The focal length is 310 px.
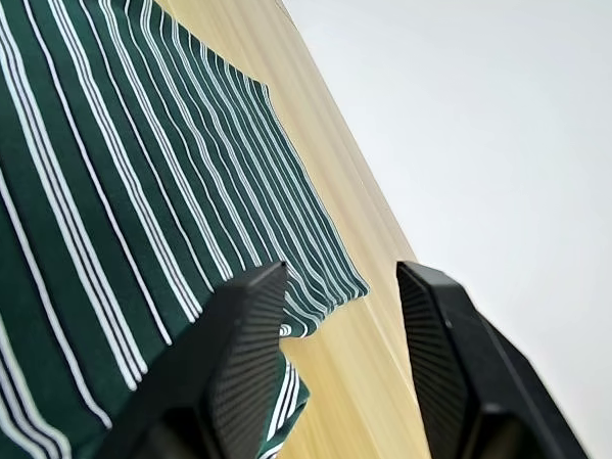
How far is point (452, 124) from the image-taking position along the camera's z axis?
60.7cm

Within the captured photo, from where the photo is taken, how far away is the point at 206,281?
0.19 meters

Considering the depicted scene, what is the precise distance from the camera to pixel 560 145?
0.54 meters

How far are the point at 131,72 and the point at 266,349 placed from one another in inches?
9.51

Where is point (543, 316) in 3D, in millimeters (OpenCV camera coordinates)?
(441, 162, 559)

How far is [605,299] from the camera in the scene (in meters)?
0.52

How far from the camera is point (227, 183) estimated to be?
0.27 metres

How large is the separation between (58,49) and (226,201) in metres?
0.13

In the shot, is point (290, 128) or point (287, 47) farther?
point (287, 47)

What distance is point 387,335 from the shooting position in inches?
15.60

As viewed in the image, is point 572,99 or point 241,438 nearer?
point 241,438

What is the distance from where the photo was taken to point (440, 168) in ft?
2.04

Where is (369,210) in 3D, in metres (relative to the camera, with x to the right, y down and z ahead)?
(0.119, -0.036, 0.581)

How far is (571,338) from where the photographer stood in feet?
1.78

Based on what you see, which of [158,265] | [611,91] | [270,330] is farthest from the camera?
[611,91]

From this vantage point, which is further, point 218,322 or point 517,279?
point 517,279

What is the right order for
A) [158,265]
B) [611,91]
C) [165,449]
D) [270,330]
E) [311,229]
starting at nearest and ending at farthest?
[165,449] → [270,330] → [158,265] → [311,229] → [611,91]

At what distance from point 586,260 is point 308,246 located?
528mm

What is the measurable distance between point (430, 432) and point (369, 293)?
0.35 metres

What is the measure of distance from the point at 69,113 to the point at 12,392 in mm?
138

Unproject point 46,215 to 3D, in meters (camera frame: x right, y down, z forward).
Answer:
(-0.114, -0.006, 0.139)

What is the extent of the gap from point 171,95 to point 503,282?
0.62m

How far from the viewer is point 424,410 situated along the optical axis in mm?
71
